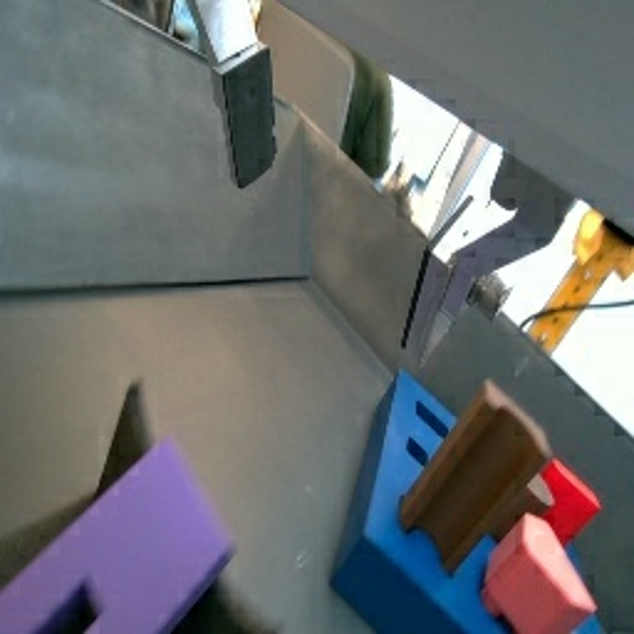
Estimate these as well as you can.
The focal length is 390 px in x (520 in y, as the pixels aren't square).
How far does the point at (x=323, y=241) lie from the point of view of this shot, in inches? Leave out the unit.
24.6

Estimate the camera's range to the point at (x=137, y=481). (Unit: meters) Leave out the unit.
0.176

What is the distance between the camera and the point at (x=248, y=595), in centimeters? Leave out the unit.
24.8

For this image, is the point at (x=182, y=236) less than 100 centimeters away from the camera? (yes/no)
yes

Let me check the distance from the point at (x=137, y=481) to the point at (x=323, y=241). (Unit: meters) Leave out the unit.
0.482

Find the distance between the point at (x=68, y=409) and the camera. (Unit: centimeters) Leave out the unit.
26.2

